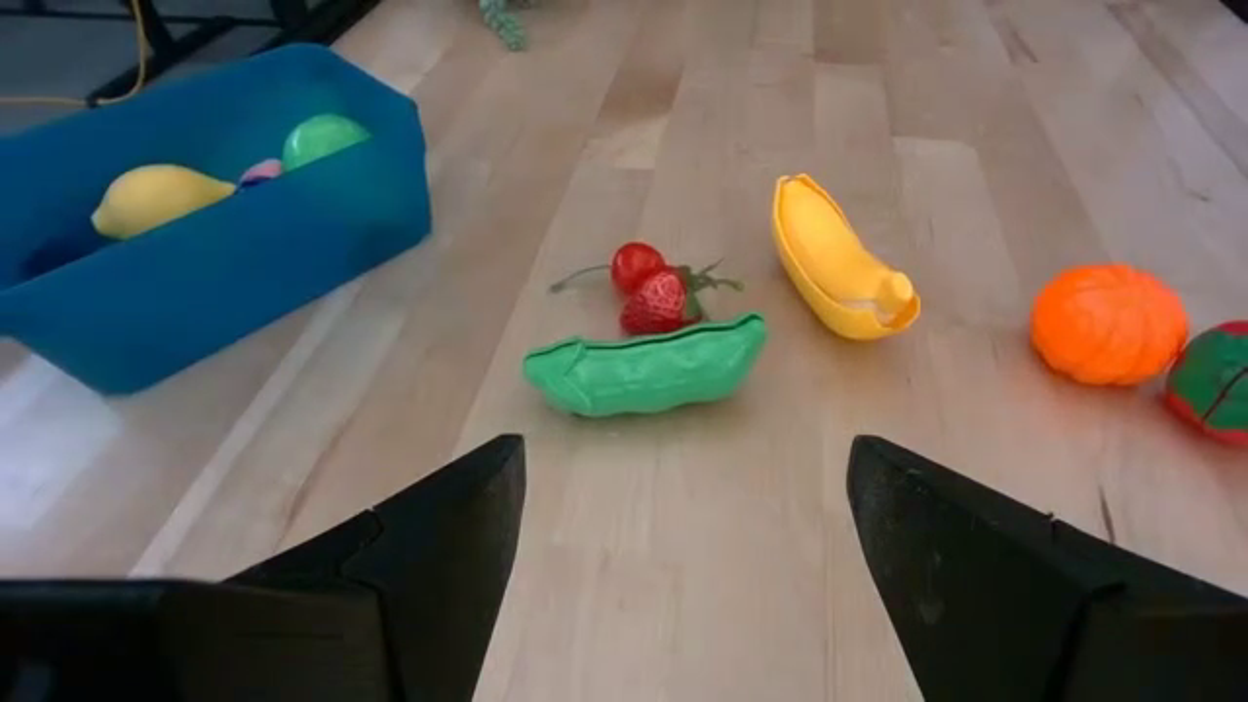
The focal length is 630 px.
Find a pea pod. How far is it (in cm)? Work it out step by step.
Location: (648, 373)
Edges: (537, 385), (757, 356)
Apparent size = sqrt((757 - 537)^2 + (385 - 356)^2) = 222 px
Actual size: about 8.2 cm
Distance from the camera = focal length * actual size / apparent size = 630 * 8.2 / 222 = 23.3 cm
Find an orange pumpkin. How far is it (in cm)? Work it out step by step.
Location: (1106, 312)
Edges: (1109, 264), (1109, 383)
Apparent size = 383 - 264 = 119 px
Actual size: about 4.8 cm
Distance from the camera = focal length * actual size / apparent size = 630 * 4.8 / 119 = 25.4 cm
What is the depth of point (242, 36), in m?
2.547
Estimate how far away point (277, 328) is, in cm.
28.5
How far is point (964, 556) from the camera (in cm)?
7.5
